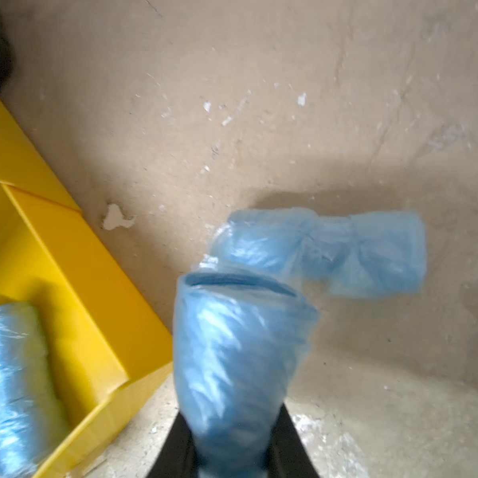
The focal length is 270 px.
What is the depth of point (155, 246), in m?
0.202
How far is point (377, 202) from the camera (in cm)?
15.9
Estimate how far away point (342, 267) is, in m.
0.127
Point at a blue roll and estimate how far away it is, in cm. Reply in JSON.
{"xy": [224, 307], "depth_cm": 7.3}
